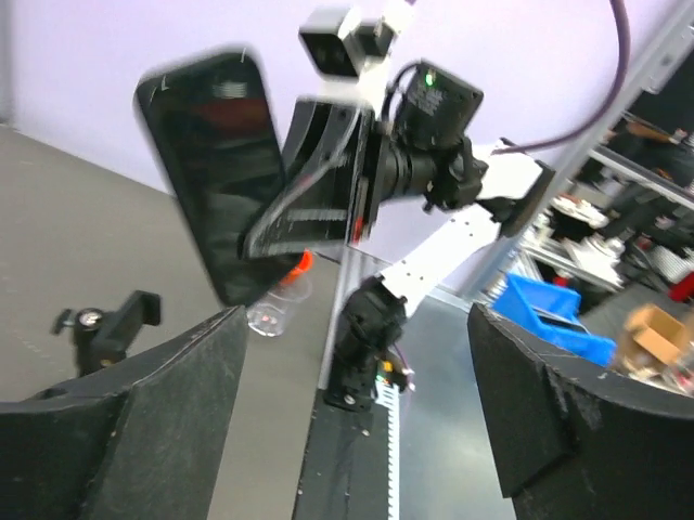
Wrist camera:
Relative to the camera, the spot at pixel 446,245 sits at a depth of 59.0 centimeters.
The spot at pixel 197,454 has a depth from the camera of 10.5 centimeters.
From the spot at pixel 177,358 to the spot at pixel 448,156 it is 32.3 centimeters.
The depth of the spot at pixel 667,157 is 114.1 centimeters.
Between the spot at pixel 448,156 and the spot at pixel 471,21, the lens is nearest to the spot at pixel 448,156.
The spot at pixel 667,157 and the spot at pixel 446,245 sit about 94.9 centimeters from each other.
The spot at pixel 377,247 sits 94.0 centimeters from the camera.
